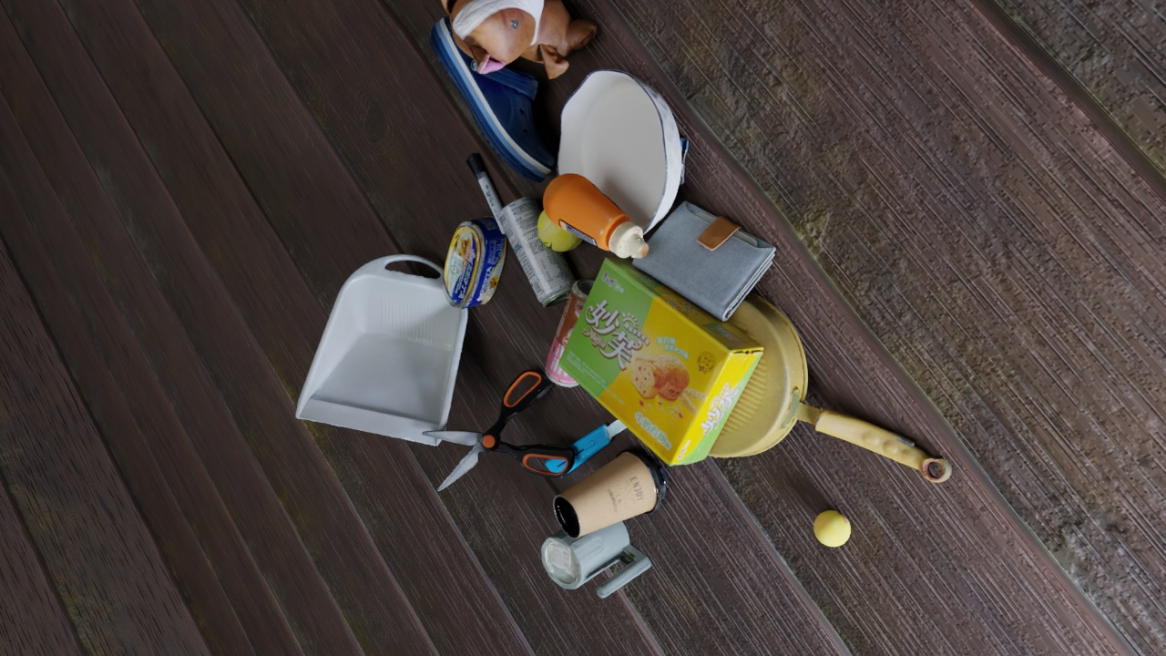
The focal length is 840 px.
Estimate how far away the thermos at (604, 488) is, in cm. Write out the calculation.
Edge pixels: (563, 532), (663, 465)
Real size across the line of sight ≈ 16.0 cm
Size in the image = √((663 − 563)² + (532 − 465)²) = 120 px
Depth = focal length × real size / size in the image = 840 × 16.0 / 120 = 112.0 cm
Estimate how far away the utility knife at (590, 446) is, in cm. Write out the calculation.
Edge pixels: (551, 471), (622, 423)
Real size across the line of sight ≈ 12.2 cm
Size in the image = √((622 − 551)² + (471 − 423)²) = 86 px
Depth = focal length × real size / size in the image = 840 × 12.2 / 86 = 119.2 cm
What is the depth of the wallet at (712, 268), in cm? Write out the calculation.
Edge pixels: (658, 226), (755, 286)
Real size across the line of sight ≈ 12.9 cm
Size in the image = √((755 − 658)² + (286 − 226)²) = 114 px
Depth = focal length × real size / size in the image = 840 × 12.9 / 114 = 95.1 cm
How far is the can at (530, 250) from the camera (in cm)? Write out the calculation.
Edge pixels: (513, 201), (561, 300)
Real size across the line of sight ≈ 15.1 cm
Size in the image = √((561 − 513)² + (300 − 201)²) = 110 px
Depth = focal length × real size / size in the image = 840 × 15.1 / 110 = 115.3 cm
